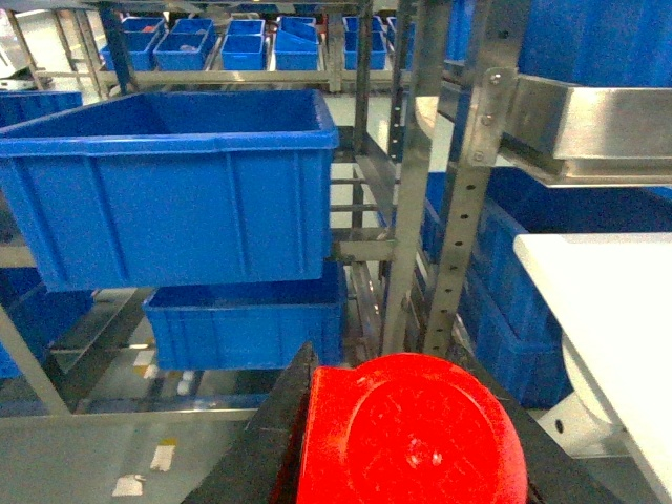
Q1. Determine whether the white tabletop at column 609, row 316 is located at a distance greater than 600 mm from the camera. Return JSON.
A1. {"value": false}

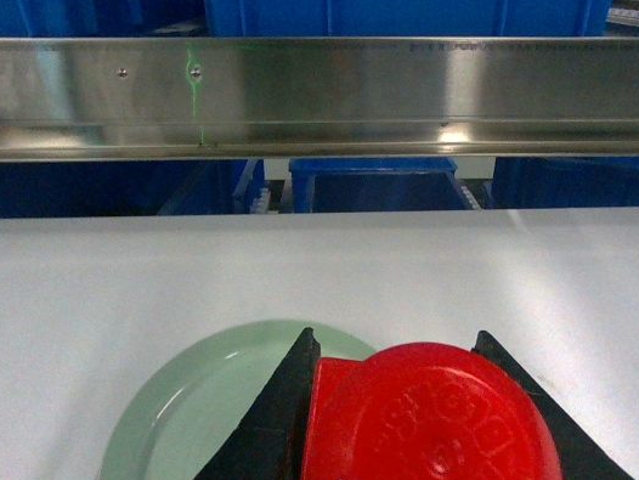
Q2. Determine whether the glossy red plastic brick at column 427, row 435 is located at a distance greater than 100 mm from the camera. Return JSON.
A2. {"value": false}

